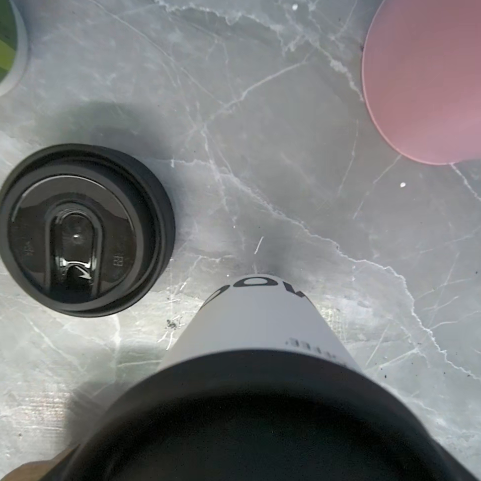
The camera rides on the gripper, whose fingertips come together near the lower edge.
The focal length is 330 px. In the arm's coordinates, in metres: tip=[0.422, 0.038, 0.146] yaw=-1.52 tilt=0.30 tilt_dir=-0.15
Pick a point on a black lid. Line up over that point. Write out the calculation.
Black lid: at (84, 218)
Going straight down, the gripper lands at: (248, 311)
Offset right in the image ≈ -0.085 m
Offset up in the image ≈ 0.059 m
Image right, in the arm's axes = (cos(yaw), sin(yaw)) = (cos(-1.52), sin(-1.52)) = (0.051, -0.999)
Image up, in the arm's axes = (-sin(yaw), cos(yaw)) = (0.999, 0.051)
Move = offset right · image right + offset up · image up = -0.085 · (0.051, -0.999) + 0.059 · (0.999, 0.051) = (0.055, 0.088) m
Target = tip + move = (0.422, 0.038) + (0.055, 0.088) = (0.477, 0.126) m
Length of the move = √(0.055² + 0.088²) = 0.104 m
Already lined up (within 0.02 m)? 0.104 ≥ 0.02, so no
